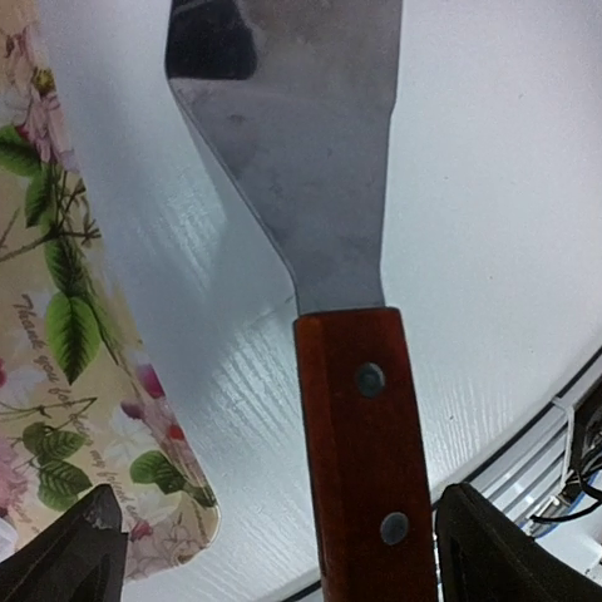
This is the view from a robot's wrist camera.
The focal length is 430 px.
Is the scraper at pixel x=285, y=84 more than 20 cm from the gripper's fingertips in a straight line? No
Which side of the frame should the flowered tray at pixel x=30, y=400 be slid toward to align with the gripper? Right
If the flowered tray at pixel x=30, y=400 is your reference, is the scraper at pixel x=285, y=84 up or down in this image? Up
